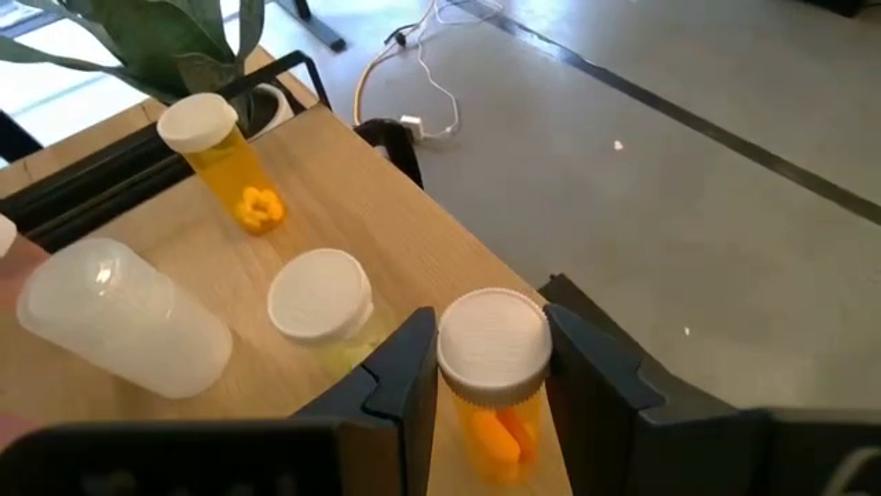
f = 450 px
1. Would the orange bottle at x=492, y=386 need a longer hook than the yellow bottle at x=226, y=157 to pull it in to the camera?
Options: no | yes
no
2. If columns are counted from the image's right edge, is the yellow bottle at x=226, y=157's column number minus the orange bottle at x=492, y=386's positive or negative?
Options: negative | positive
positive
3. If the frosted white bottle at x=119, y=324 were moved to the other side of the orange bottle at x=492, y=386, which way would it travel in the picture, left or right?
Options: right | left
right
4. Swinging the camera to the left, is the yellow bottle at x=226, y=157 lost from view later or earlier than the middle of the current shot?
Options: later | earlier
later
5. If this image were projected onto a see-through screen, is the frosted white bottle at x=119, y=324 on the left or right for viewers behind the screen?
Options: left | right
right
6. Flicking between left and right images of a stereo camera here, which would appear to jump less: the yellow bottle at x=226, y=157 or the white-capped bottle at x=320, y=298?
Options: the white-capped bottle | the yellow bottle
the yellow bottle
